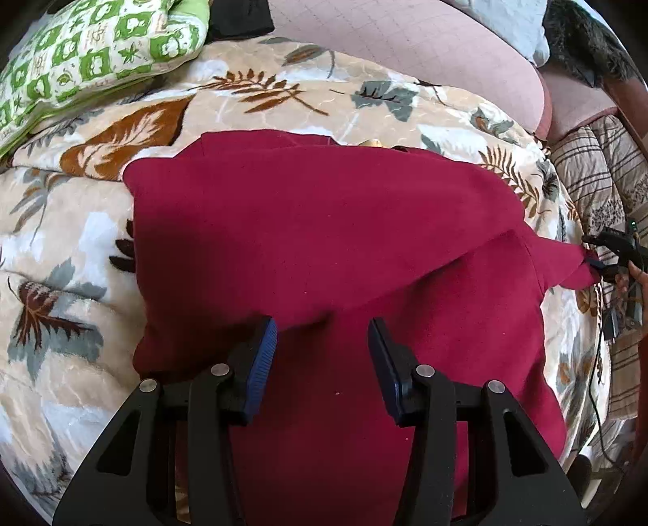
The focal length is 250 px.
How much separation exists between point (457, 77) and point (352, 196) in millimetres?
376

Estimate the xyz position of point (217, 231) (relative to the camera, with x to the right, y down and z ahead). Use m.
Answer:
(-0.056, -0.019, 0.127)

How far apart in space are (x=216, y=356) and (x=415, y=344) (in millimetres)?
121

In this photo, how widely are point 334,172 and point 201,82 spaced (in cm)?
25.5

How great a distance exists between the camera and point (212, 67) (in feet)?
0.782

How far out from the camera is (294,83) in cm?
26.5

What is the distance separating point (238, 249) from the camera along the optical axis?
12.9 centimetres

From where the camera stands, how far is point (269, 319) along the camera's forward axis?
0.111m

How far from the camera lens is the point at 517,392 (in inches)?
6.14

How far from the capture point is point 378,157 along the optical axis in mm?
183

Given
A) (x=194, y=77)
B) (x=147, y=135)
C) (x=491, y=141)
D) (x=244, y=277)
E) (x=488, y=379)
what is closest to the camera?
(x=244, y=277)

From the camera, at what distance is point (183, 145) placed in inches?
7.34

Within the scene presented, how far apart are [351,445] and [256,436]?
55mm

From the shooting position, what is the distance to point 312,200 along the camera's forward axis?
0.501 feet

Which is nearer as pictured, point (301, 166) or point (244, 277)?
point (244, 277)

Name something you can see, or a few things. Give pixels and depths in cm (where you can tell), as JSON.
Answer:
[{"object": "pink cushion", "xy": [405, 45]}, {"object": "dark red garment", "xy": [324, 227], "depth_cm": 15.2}, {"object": "cable", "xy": [595, 409]}, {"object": "leaf-patterned blanket", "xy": [61, 250]}, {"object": "green checked pillow", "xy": [93, 51]}]

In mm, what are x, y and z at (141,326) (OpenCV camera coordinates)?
(-114, 39, 127)

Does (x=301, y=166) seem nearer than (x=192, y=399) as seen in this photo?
No
